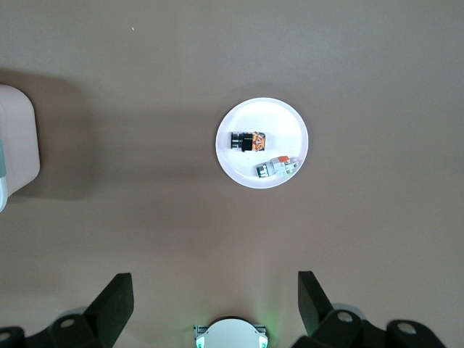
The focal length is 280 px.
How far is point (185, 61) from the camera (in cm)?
52.6
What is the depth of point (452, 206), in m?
0.624
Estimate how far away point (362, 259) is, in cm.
66.7
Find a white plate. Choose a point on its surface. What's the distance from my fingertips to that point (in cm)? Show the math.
Where the fingertips would meet: at (215, 277), depth ≈ 16.4 cm
White plate: at (270, 116), depth ≈ 55.4 cm
Ahead = object depth - fingertip depth = 55.4 - 16.4 = 39.0 cm
Right of the fingertips ≈ 8.2 cm
Down from the fingertips ≈ -17.6 cm
Straight-line distance = sqrt(ahead^2 + right^2 + down^2) = sqrt(39.0^2 + 8.2^2 + (-17.6)^2) = 43.6 cm
